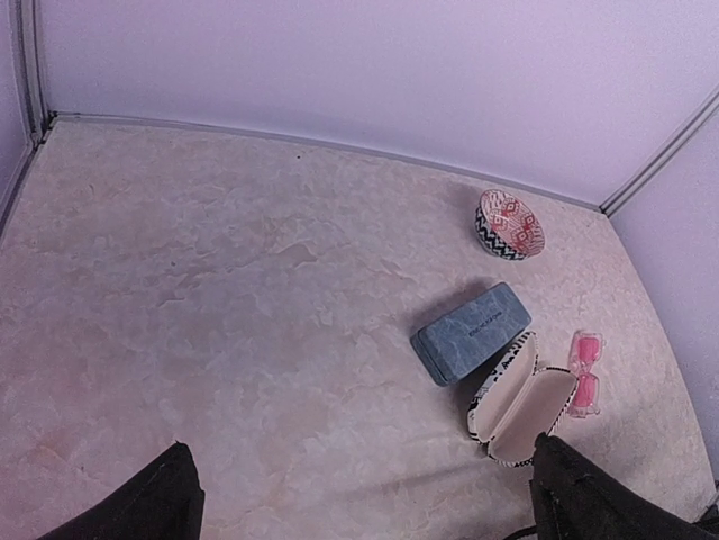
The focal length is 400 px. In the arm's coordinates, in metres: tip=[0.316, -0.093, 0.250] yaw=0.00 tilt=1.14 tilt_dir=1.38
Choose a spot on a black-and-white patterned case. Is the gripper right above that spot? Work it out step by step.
Black-and-white patterned case: pixel (526, 399)
Going straight down, the gripper lands at: (250, 503)
Error right in the picture ~ 0.298 m
Error up in the picture ~ 0.113 m
Picture right, in the arm's axes = (cos(yaw), sin(yaw)) = (cos(0.00), sin(0.00)) = (1.000, 0.000)
Picture up, in the arm's axes = (-sin(yaw), cos(yaw)) = (0.000, 1.000)
Move = error right * picture right + error up * picture up = 0.298 * (1.000, 0.000) + 0.113 * (0.000, 1.000) = (0.298, 0.113) m
New position = tip + move = (0.316, -0.093) + (0.298, 0.113) = (0.614, 0.020) m
Distance to move = sqrt(0.298**2 + 0.113**2) = 0.319 m
Lined up (within 0.02 m)? 0.319 >= 0.02, so no
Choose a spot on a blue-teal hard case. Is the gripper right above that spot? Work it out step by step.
Blue-teal hard case: pixel (472, 333)
Going straight down, the gripper lands at: (250, 503)
Error right in the picture ~ 0.213 m
Error up in the picture ~ 0.178 m
Picture right, in the arm's axes = (cos(yaw), sin(yaw)) = (cos(0.00), sin(0.00)) = (1.000, 0.000)
Picture up, in the arm's axes = (-sin(yaw), cos(yaw)) = (0.000, 1.000)
Move = error right * picture right + error up * picture up = 0.213 * (1.000, 0.000) + 0.178 * (0.000, 1.000) = (0.213, 0.178) m
New position = tip + move = (0.316, -0.093) + (0.213, 0.178) = (0.529, 0.085) m
Distance to move = sqrt(0.213**2 + 0.178**2) = 0.278 m
Lined up (within 0.02 m)? 0.278 >= 0.02, so no
